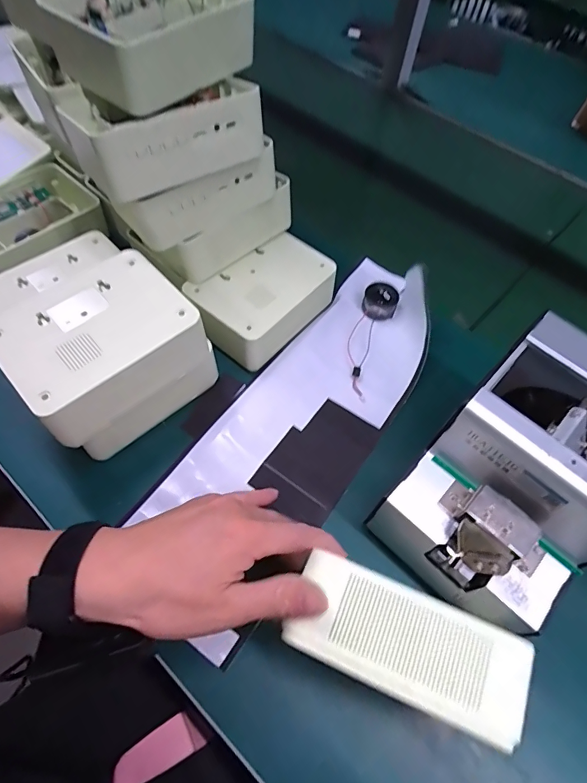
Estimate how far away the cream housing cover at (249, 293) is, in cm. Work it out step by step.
Opposite edges: (211, 341), (312, 248)
Real size ≈ 14.7 cm
Apparent size = sqrt((312 - 211)^2 + (341 - 248)^2) = 137 px
Focal length ≈ 440 px
Distance from the camera = focal length * real size / apparent size = 440 * 14.7 / 137 = 47.2 cm
